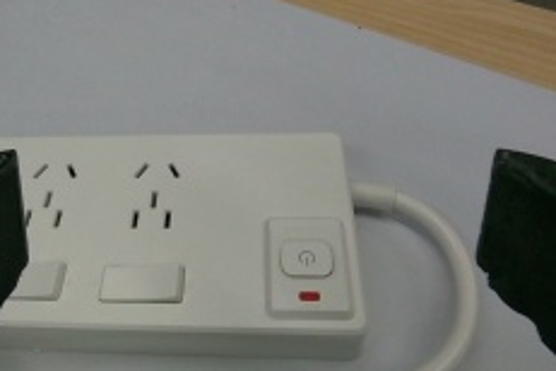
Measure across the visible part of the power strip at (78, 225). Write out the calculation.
Physical span ≈ 8.7 cm
Edges: (78, 138), (78, 348)
Span in pixels = 348 − 138 = 210 px
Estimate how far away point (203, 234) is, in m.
0.195
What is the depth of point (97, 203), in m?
0.209
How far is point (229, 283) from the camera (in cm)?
18.2
